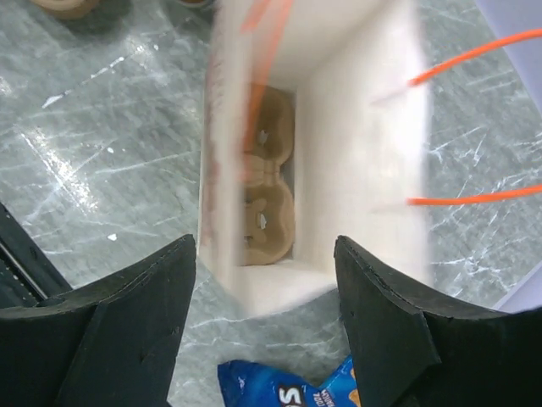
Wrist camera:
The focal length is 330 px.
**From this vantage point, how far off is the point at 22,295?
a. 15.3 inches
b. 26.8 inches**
a

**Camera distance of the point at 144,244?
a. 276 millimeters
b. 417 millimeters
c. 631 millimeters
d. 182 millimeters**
b

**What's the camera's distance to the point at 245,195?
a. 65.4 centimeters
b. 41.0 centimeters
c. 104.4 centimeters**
b

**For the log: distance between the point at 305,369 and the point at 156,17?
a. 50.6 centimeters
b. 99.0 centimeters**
a

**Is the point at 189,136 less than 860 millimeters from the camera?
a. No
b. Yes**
b

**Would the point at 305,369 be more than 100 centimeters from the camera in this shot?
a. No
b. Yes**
a

